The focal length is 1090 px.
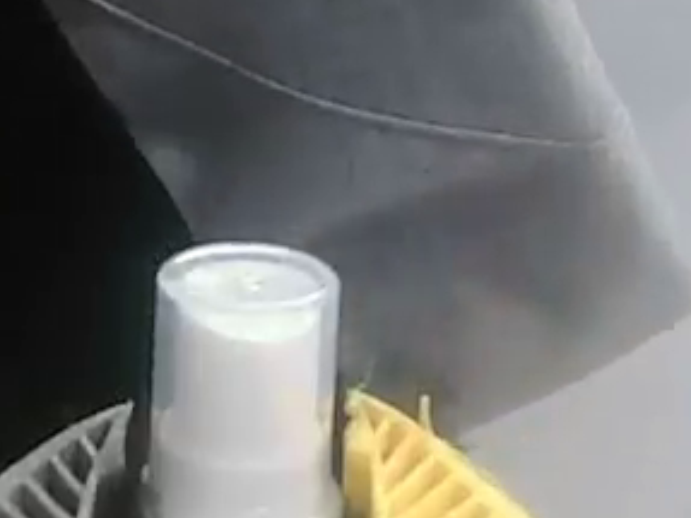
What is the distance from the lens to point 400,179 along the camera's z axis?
461 millimetres

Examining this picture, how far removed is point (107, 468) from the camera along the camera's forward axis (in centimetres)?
11.6

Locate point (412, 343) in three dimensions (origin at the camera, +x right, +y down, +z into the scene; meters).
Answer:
(0.033, 0.042, 0.543)

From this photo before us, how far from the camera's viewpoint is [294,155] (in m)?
0.461

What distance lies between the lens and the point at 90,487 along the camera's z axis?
0.111 metres

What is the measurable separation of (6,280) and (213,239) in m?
0.135

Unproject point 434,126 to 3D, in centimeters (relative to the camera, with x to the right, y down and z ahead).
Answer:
(3.5, -5.2, 43.0)

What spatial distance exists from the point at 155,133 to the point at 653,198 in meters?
0.217

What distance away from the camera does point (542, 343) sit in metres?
0.540

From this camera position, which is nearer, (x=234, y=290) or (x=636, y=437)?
(x=234, y=290)

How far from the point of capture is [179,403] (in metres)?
0.115

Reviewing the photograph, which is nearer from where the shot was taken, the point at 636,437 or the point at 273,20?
the point at 273,20

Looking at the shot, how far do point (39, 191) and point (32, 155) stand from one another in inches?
0.58

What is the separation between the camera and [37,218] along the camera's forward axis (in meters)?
0.415

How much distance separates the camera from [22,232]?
15.95 inches

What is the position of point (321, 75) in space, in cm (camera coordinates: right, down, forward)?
(-0.9, -7.1, 42.5)

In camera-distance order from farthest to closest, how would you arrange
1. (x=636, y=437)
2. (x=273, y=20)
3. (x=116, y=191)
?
(x=636, y=437) > (x=116, y=191) > (x=273, y=20)

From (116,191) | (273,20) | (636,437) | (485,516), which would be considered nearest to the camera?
(485,516)

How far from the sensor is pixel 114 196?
0.464m

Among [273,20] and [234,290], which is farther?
[273,20]

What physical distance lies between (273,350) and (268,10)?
0.317 metres

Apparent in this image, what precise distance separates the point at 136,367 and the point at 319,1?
0.536 ft
